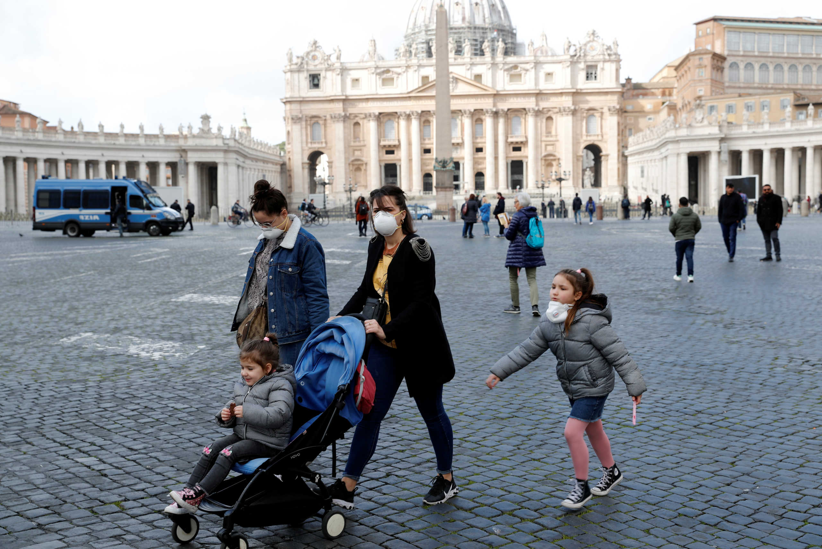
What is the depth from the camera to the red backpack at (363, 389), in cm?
366.6
